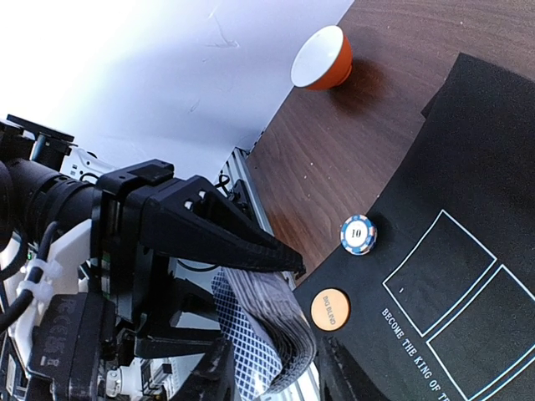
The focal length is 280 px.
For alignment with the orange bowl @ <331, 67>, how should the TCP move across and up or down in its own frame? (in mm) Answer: Right by 83mm, then up by 112mm.
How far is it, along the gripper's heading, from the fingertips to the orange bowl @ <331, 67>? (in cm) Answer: 34.6cm.
